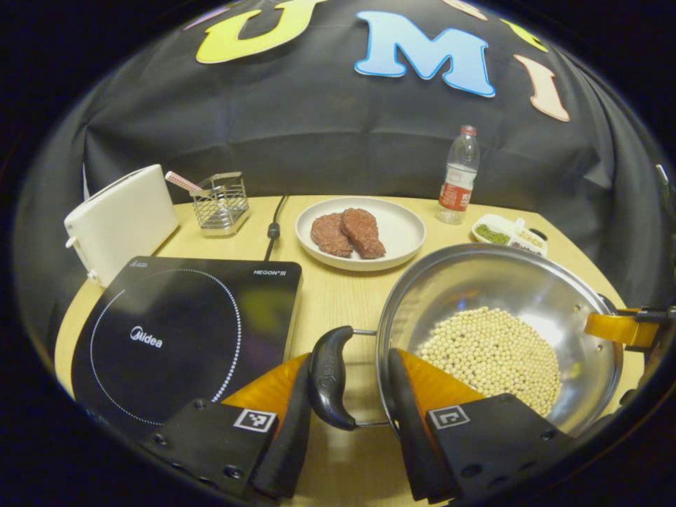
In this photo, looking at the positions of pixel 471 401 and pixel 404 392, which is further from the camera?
pixel 404 392

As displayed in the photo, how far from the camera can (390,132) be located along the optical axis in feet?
1.440

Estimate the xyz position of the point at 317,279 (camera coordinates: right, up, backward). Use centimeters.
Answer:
(-2.8, -4.1, -30.4)

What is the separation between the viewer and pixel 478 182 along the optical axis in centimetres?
47.9

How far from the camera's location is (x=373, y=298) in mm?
276

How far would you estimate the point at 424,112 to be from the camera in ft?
1.304

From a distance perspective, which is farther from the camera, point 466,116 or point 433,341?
point 466,116

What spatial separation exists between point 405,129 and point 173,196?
675mm

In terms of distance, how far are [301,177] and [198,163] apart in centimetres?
28.7

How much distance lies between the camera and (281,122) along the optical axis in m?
0.420

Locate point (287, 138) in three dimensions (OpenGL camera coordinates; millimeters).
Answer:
(-119, 302, -448)

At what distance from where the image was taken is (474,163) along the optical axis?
344 mm

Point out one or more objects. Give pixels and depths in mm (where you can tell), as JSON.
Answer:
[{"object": "black induction cooktop", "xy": [178, 331], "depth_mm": 158}, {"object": "water bottle", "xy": [458, 175]}, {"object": "cable", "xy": [274, 229]}, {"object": "wire rack", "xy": [222, 204]}, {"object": "white toaster", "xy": [123, 217]}, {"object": "steel pot", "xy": [496, 282], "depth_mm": 216}]

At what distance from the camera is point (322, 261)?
12.33 inches

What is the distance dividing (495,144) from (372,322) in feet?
1.904

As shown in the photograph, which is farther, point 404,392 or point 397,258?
point 397,258

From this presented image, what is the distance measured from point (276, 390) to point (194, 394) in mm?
88

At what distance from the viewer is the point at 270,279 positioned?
0.224 meters
